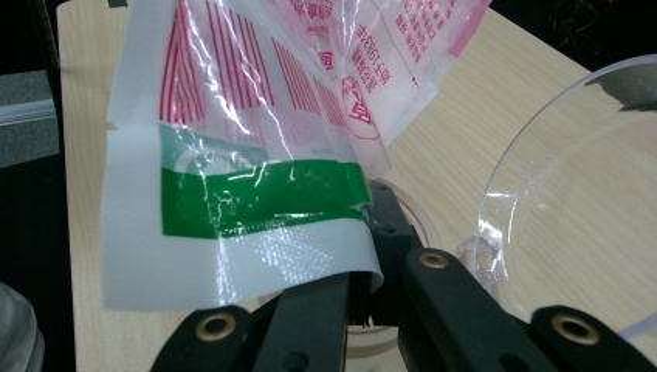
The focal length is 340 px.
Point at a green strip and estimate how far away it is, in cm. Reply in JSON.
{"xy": [267, 197], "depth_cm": 8.0}
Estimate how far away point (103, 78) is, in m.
0.326
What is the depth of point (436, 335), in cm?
6.1
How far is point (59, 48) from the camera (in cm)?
34.8
